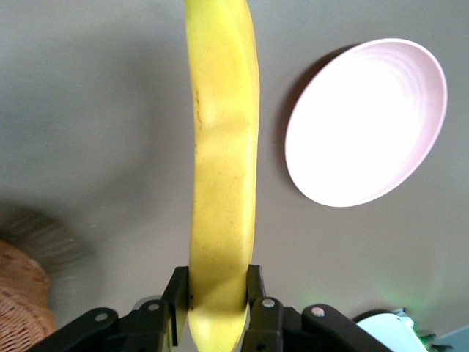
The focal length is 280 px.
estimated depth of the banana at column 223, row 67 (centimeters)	12.6
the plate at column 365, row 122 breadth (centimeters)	19.5
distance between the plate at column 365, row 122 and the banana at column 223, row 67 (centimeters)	25.8
